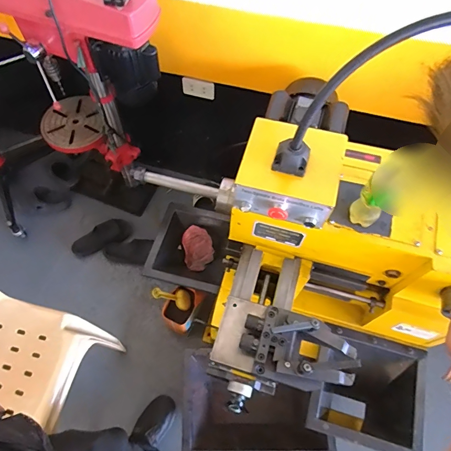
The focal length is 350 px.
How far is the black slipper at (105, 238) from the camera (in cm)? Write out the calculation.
Edge pixels: (71, 250), (131, 225)
Real size across the line of sight ≈ 30.0 cm
Size in pixels = √((131 − 71)² + (250 − 225)²) = 65 px
Depth = focal length × real size / size in pixels = 350 × 30.0 / 65 = 161.5 cm
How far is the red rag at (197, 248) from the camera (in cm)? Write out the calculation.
Edge pixels: (193, 225), (201, 271)
Real size across the line of sight ≈ 16.8 cm
Size in pixels = √((201 − 193)² + (271 − 225)²) = 47 px
Depth = focal length × real size / size in pixels = 350 × 16.8 / 47 = 125.1 cm
